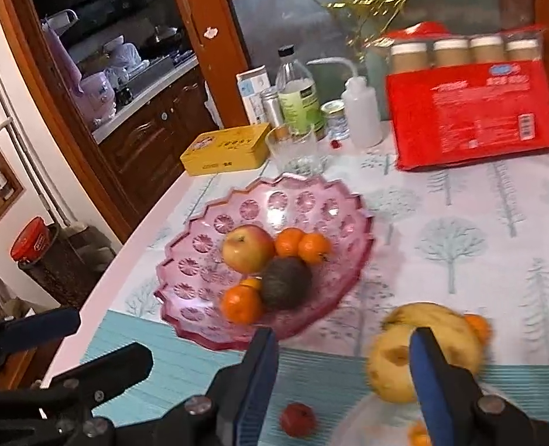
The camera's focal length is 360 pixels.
Question: the depth at the point at (236, 395)? I need it in cm.
Answer: ~8.2 cm

Question: the depth at the small red fruit seen at (298, 419)? I need it in cm.
Answer: ~29.0 cm

Question: the depth at the yellow pear seen at (392, 364)? I need it in cm.
Answer: ~27.6 cm

